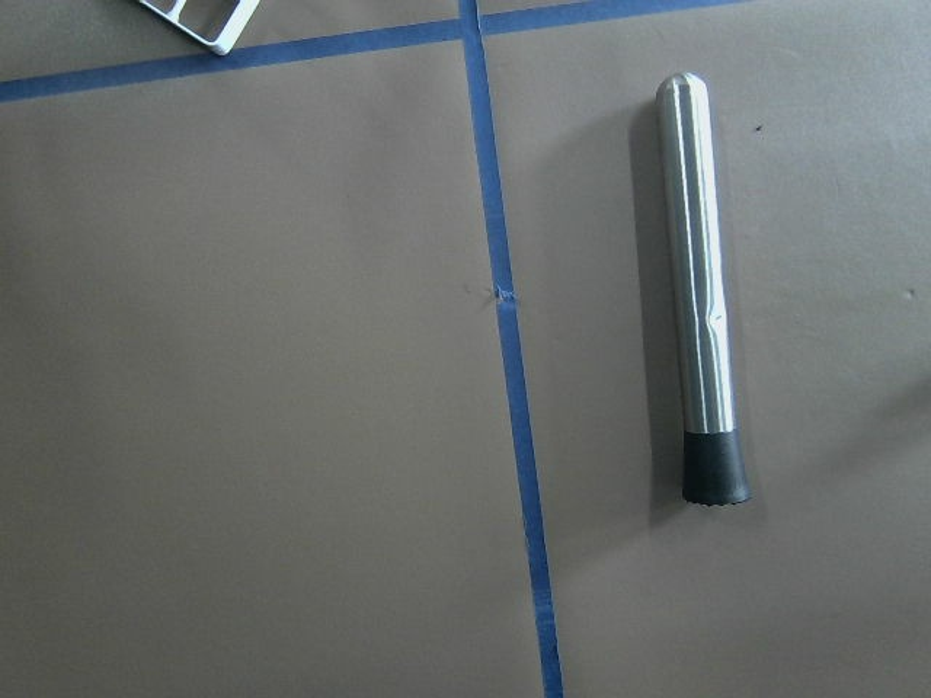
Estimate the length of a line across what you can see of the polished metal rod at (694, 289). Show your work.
Real span ~ 20.7 cm
Endpoints: (673, 75), (717, 504)
Apparent span = sqrt((717 - 673)**2 + (504 - 75)**2) = 431 px
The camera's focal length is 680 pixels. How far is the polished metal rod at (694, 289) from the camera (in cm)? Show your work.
Depth = focal length * real span / apparent span = 680 * 20.7 / 431 = 32.7 cm
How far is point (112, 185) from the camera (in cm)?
33.9
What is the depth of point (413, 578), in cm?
35.6
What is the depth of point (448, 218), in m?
0.341
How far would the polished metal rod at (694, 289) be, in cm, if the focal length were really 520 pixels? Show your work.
Depth = focal length * real span / apparent span = 520 * 20.7 / 431 = 25.0 cm
